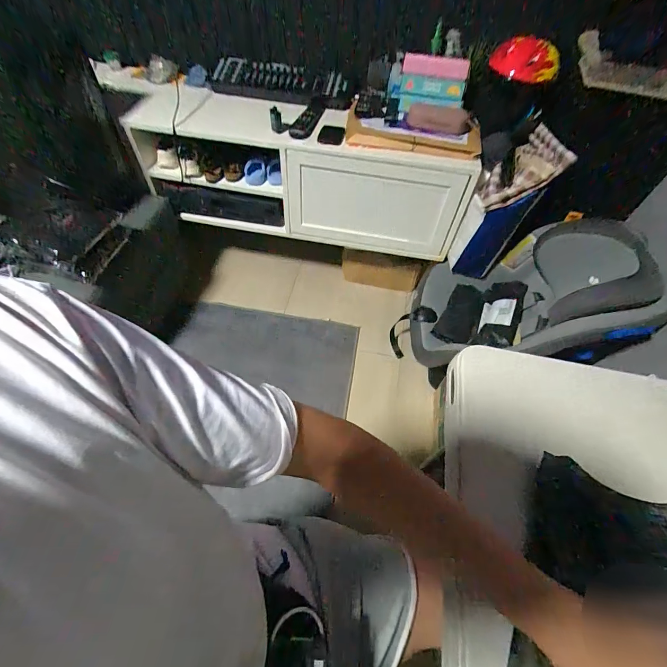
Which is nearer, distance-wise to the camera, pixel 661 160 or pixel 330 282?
pixel 661 160

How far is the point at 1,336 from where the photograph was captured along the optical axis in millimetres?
188

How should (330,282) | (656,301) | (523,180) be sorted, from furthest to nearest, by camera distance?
(330,282)
(523,180)
(656,301)

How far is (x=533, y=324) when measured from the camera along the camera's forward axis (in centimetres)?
109.5

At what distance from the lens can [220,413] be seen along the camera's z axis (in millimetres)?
273

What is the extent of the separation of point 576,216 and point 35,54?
160.0 centimetres

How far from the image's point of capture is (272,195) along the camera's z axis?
1.18 metres

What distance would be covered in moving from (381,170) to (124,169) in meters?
0.88

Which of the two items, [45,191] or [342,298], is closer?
[45,191]

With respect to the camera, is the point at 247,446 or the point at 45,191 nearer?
the point at 247,446

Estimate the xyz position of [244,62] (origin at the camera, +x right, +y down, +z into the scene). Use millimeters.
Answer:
(-285, -869, 1102)

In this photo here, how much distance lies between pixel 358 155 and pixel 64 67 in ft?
2.73

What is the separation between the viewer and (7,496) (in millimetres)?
168

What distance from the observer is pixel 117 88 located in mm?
1154

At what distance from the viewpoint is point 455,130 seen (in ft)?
3.33

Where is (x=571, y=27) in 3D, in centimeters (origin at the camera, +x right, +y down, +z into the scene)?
(60.8, -78.0, 87.5)

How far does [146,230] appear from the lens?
1341mm

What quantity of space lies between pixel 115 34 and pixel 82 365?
1505 mm

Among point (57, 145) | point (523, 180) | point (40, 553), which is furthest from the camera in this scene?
point (57, 145)

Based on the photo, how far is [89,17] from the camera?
1.13m

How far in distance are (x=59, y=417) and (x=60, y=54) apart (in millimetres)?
1209

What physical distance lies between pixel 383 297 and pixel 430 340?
0.46 m

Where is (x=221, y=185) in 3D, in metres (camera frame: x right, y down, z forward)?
(-0.384, -0.506, 1.175)
